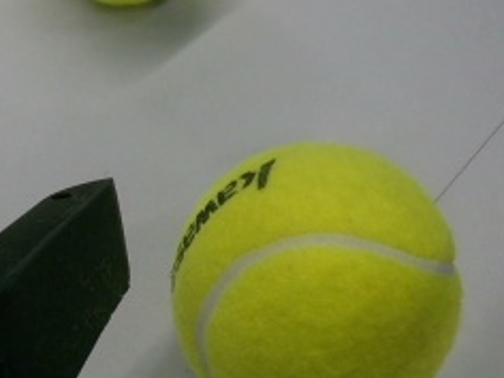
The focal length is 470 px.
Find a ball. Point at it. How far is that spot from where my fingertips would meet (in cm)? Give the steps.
Where the fingertips would meet: pixel (323, 221), depth ≈ 10.8 cm
Ball: pixel (317, 287), depth ≈ 8.0 cm
Forward = object depth - fingertip depth = 8.0 - 10.8 = -2.8 cm
Right of the fingertips ≈ -0.2 cm
Down from the fingertips ≈ 1.3 cm
Distance = sqrt(forward^2 + right^2 + down^2) = sqrt((-2.8)^2 + (-0.2)^2 + 1.3^2) = 3.1 cm
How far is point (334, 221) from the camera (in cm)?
8.3
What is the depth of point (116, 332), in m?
0.13
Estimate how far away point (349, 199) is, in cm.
8.6
